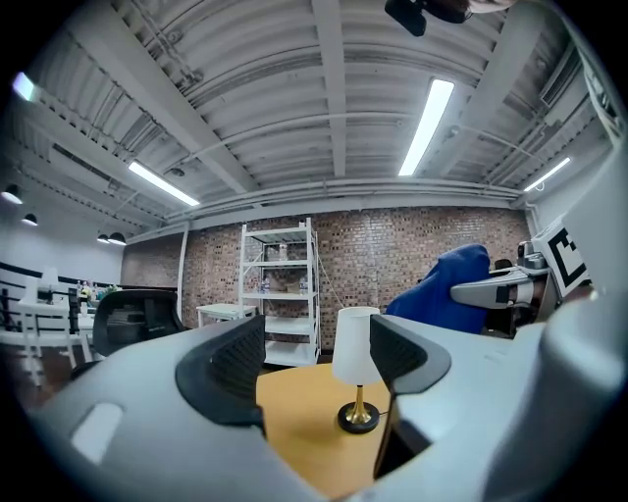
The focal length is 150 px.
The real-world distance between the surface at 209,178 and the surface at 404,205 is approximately 3.7 meters.
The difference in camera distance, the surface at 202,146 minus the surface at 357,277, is -1.1 meters.
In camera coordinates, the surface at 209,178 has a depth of 2.2 meters.
